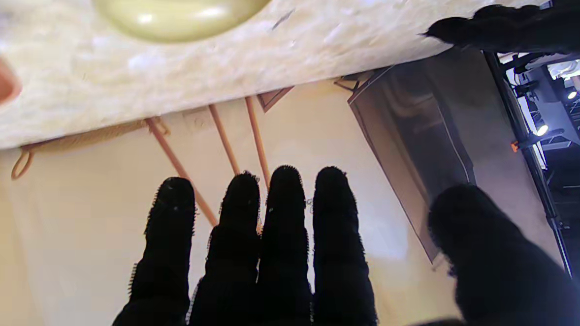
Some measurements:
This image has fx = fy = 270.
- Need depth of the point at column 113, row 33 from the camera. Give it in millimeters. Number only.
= 176
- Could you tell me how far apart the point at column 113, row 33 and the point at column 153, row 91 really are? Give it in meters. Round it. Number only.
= 0.13
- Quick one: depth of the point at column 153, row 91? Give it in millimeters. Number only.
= 304
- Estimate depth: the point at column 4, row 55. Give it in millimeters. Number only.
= 156
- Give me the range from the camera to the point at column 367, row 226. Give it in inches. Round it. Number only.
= 21
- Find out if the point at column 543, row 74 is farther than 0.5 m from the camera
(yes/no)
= Yes.
